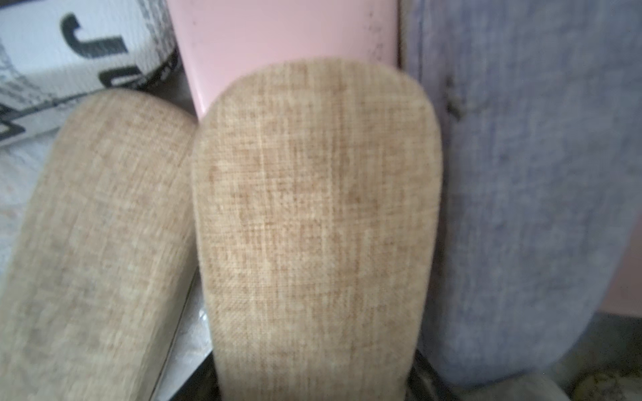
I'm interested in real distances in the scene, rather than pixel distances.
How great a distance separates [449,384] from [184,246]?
0.099 meters

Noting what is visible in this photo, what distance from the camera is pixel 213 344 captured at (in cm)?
6.5

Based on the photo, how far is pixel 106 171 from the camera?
0.079m

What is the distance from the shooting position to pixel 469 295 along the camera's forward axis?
0.072 m

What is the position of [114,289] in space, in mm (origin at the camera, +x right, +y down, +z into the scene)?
(-71, 26, 81)

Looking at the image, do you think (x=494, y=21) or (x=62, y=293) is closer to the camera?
(x=494, y=21)

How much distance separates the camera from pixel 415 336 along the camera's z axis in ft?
0.222

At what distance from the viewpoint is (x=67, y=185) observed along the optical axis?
0.256 ft

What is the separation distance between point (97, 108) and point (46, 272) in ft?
0.185

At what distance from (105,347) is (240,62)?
103mm

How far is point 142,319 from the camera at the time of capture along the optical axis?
3.27 inches

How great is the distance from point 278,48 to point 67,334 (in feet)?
0.380

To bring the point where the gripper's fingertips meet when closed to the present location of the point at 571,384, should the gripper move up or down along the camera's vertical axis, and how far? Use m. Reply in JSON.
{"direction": "down", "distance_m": 0.038}

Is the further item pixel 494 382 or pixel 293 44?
pixel 494 382

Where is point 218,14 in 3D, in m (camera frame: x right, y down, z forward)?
(-0.027, -0.054, 0.066)

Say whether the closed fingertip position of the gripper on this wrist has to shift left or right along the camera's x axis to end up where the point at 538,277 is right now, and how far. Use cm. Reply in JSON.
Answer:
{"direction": "right", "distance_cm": 6.8}

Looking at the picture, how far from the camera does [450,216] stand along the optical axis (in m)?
0.065

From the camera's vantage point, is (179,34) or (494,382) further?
(494,382)

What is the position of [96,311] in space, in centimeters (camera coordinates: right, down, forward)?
(-7.7, 3.3, 8.1)

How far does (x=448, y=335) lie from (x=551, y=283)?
0.034 metres

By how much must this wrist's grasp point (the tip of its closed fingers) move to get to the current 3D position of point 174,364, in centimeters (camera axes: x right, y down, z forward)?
(-7.1, 2.3, 2.1)

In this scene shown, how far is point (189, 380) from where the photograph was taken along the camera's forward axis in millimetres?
71

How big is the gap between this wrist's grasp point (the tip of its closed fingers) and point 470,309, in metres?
0.060

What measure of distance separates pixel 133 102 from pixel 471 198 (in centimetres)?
11.6

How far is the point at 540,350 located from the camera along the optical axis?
0.081 m
